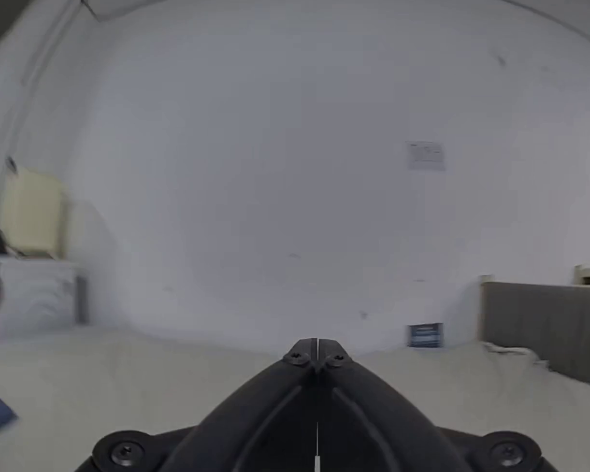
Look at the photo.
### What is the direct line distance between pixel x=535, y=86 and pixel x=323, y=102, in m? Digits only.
1.56

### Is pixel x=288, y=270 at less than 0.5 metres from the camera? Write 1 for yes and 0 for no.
0

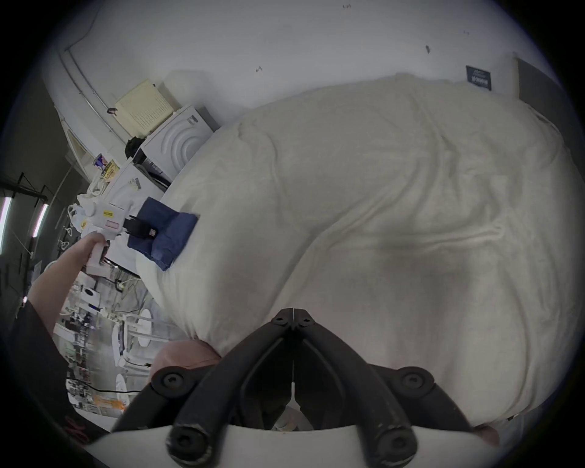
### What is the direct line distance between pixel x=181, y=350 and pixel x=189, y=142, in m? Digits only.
1.30

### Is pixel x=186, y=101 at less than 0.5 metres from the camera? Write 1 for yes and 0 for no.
0

